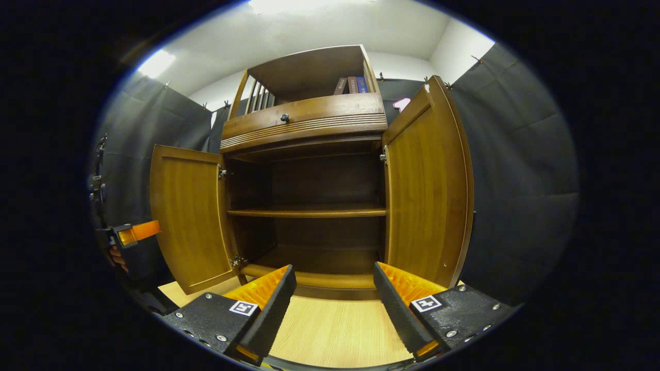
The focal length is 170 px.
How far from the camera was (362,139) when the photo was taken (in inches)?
14.82

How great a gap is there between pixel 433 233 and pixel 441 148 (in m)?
0.116

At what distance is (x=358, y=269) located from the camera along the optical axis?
0.493 m

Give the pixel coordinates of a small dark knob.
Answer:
[284, 118]

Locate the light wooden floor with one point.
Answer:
(335, 330)

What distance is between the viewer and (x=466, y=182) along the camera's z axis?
11.1 centimetres

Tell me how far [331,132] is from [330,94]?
0.581 meters

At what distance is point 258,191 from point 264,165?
145 millimetres

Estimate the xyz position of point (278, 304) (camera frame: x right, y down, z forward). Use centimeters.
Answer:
(-3.7, 9.0, 8.3)

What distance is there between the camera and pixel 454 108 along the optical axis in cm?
10.8

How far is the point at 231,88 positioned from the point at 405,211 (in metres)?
1.808

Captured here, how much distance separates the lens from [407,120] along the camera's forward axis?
0.221m

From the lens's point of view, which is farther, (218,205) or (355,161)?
(355,161)

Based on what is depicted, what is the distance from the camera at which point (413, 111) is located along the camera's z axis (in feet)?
0.635

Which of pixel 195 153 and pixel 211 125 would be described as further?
pixel 211 125

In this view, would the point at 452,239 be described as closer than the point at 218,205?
Yes

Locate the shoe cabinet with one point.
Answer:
(309,206)

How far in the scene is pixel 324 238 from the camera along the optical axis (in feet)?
2.353

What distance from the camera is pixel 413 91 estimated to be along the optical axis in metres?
0.872

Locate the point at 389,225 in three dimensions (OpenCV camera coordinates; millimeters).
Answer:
(132, 92, 348)
